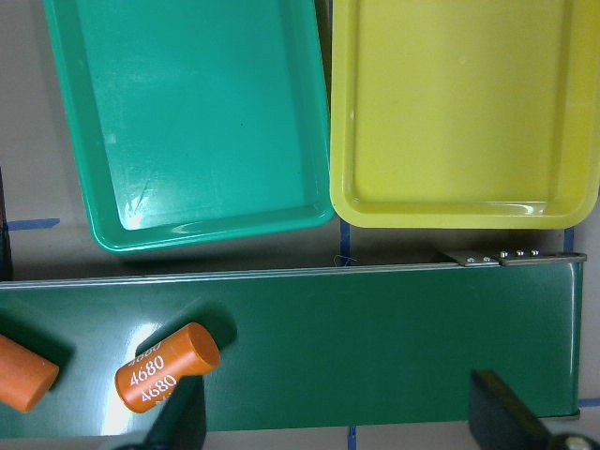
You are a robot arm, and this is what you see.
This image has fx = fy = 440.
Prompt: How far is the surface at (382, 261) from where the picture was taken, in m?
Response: approx. 0.464 meters

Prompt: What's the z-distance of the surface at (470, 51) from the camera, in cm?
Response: approx. 43.0 centimeters

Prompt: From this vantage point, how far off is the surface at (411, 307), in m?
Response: approx. 0.398 meters

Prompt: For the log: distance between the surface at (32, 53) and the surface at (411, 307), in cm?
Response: approx. 44.5 centimeters

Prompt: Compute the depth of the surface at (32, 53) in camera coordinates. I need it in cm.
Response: approx. 43.3 centimeters

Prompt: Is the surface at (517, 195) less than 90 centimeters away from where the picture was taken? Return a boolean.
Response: true

